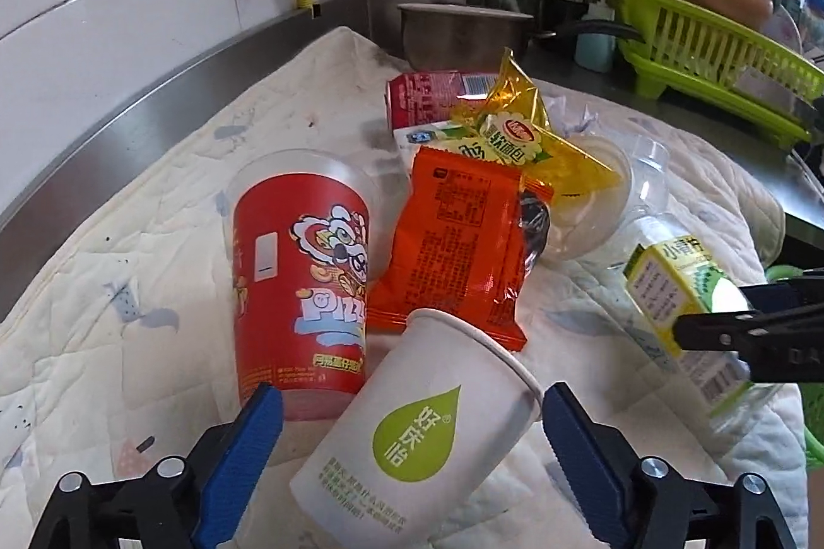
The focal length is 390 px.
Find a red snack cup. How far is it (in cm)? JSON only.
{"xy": [296, 287], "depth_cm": 15.4}
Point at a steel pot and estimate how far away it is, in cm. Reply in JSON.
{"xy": [460, 35], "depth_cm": 39.8}
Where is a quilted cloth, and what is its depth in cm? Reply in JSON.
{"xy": [94, 318], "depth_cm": 20.1}
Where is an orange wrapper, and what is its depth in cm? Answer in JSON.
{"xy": [460, 236], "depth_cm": 19.6}
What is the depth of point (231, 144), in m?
0.319
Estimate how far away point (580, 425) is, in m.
0.088
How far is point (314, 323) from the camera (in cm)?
15.0
